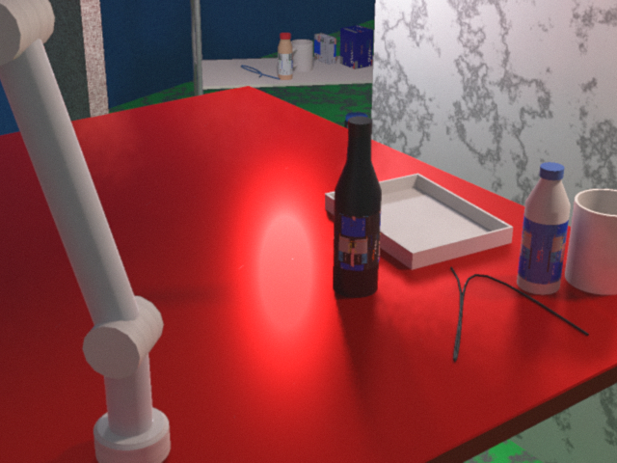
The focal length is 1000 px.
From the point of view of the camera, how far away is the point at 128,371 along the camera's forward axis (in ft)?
3.02

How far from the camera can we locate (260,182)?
5.388 feet

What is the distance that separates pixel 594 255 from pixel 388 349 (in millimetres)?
315

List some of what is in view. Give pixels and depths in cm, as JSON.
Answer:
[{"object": "bottle", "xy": [544, 232], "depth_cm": 126.8}, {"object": "mug", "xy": [604, 241], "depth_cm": 127.4}, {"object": "tray", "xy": [432, 223], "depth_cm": 149.6}]

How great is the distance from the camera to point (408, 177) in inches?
63.20

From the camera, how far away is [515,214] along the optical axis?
5.035ft

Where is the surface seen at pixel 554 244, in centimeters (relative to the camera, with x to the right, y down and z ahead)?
(31.4, 1.7, 127.5)

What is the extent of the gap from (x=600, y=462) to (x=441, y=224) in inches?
33.62

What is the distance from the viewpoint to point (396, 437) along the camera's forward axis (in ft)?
3.37

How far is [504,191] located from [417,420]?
1117 mm

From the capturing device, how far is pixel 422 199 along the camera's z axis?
1.58m

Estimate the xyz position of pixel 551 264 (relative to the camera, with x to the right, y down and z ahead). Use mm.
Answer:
(314, 43, 1287)

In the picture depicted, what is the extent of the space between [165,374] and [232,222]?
1.360 ft

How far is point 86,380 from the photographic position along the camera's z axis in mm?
1116

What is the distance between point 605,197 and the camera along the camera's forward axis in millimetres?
1339
